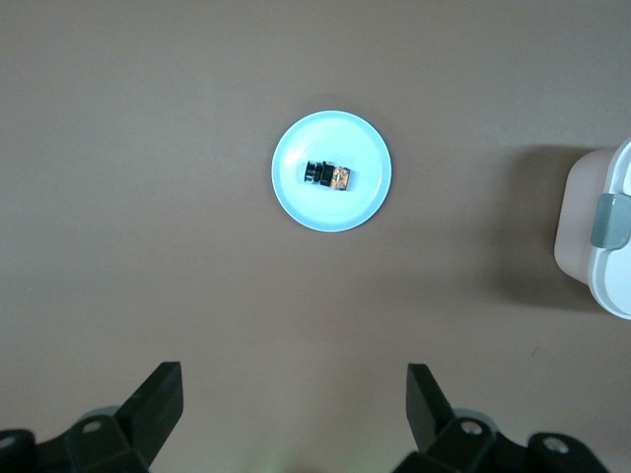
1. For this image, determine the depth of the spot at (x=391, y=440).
678mm
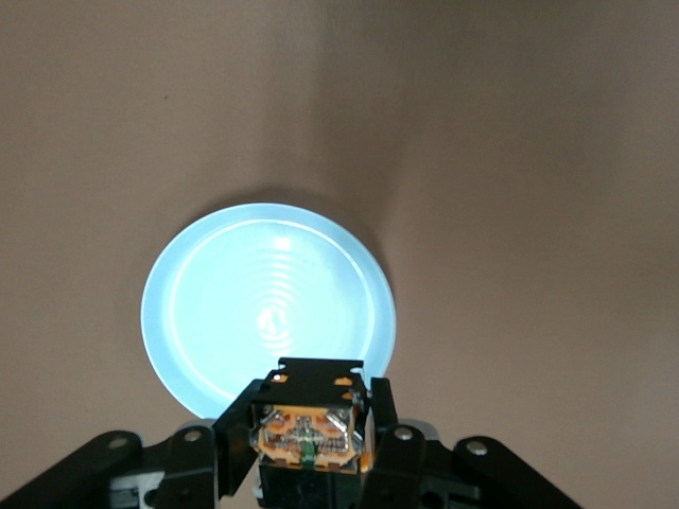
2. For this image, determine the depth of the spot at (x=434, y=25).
274mm
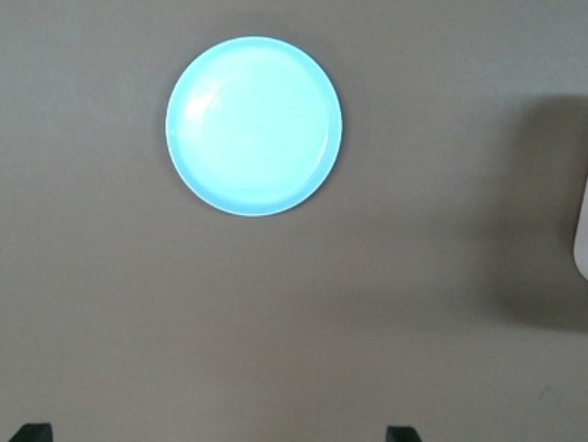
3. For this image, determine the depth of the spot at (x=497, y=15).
608mm
